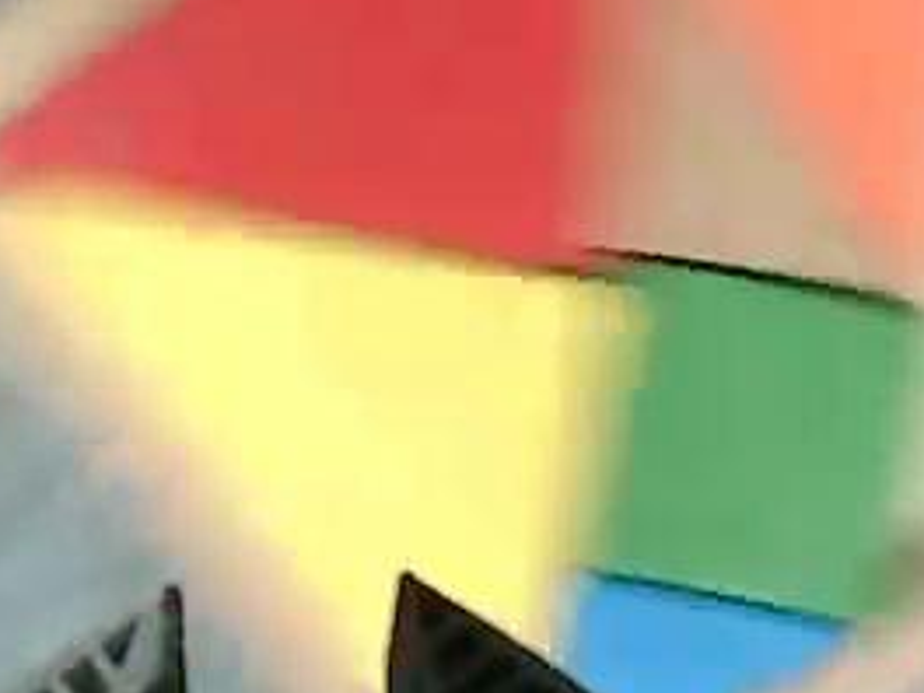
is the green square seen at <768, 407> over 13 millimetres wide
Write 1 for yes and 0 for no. 1
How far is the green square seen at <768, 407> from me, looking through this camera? 163 millimetres
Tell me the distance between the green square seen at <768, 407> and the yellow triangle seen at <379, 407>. 40 millimetres
